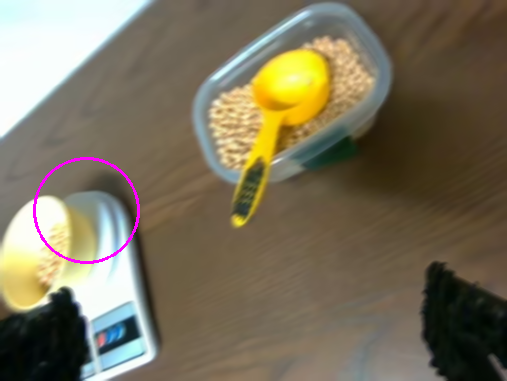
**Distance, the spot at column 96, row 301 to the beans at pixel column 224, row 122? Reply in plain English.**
The distance separating the spot at column 96, row 301 and the beans at pixel column 224, row 122 is roughly 24.6 cm.

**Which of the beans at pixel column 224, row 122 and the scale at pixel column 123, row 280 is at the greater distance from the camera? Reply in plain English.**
Of the beans at pixel column 224, row 122 and the scale at pixel column 123, row 280, the one with the larger depth is the scale.

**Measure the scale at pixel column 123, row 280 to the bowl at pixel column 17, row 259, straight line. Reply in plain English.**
distance from the scale at pixel column 123, row 280 to the bowl at pixel column 17, row 259 is roughly 13.6 cm

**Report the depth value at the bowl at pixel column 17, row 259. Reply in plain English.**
The camera's distance to the bowl at pixel column 17, row 259 comes out to 38.6 cm.

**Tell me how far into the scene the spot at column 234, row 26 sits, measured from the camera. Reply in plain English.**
The distance between the lens and the spot at column 234, row 26 is 42.5 cm.

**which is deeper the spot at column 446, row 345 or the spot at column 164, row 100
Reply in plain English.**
When the spot at column 446, row 345 and the spot at column 164, row 100 are compared by camera distance, the farther is the spot at column 164, row 100.

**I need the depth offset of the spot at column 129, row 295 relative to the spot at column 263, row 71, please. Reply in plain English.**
The additional distance from the camera to the spot at column 129, row 295, beyond the spot at column 263, row 71, is 5.5 cm.

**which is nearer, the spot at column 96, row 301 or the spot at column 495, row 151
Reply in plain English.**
Of the spot at column 96, row 301 and the spot at column 495, row 151, the shallower in depth is the spot at column 495, row 151.

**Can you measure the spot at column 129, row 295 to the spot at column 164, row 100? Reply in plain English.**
A straight line from the spot at column 129, row 295 to the spot at column 164, row 100 would be 24.6 cm long.

